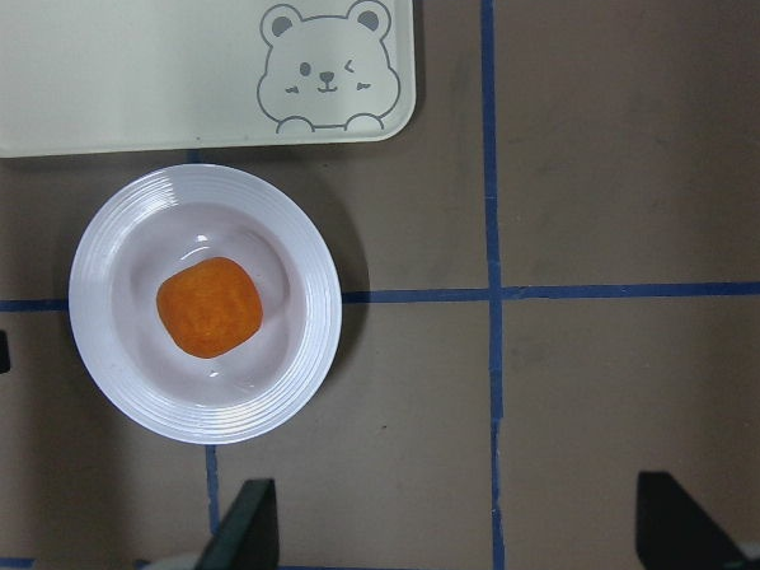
**Question:** Say how the jaws should travel, in their own frame, to arrive at the plate seen at (187, 214).
**Answer:** 190 mm to the left, 77 mm up and 316 mm forward.

**Question:** how far is the orange off the gripper centerline, left or right?
**Answer:** 156 mm to the left.

**Question:** From the fingertips, how far forward (along the gripper axis) is the orange?
**Answer:** 265 mm.

